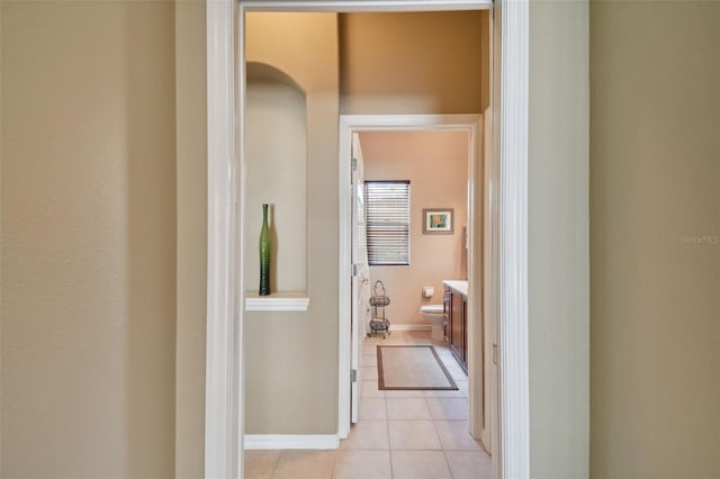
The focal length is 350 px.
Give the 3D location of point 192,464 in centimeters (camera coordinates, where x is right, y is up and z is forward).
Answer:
(-51, -68, 107)

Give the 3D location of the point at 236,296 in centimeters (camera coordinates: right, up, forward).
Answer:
(-39, -18, 112)

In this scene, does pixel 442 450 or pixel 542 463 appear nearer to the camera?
pixel 542 463

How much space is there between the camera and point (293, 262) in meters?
2.58

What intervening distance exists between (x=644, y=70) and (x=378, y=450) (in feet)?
7.74

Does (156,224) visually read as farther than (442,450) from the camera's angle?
No

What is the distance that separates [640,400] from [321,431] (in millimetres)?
1926

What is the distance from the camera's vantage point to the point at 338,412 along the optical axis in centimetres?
235

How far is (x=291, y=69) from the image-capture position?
227 centimetres

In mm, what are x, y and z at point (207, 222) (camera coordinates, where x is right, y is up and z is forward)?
(-462, 53, 1074)

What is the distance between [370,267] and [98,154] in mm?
4733

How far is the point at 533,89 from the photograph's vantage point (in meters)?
1.05

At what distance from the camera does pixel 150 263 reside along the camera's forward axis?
991 millimetres

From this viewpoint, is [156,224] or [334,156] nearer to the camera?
[156,224]

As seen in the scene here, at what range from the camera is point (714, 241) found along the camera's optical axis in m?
0.67

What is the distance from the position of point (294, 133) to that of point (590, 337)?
2.19m

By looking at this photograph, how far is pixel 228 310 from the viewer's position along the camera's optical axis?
3.55ft

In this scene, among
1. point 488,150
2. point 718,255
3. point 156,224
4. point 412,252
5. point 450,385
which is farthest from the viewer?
point 412,252

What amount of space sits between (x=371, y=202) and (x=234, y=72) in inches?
172

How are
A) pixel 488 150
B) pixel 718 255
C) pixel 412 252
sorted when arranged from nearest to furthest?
pixel 718 255, pixel 488 150, pixel 412 252

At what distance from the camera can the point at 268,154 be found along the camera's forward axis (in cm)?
257

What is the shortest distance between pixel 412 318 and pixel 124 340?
486cm

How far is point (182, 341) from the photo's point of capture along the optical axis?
1.08m
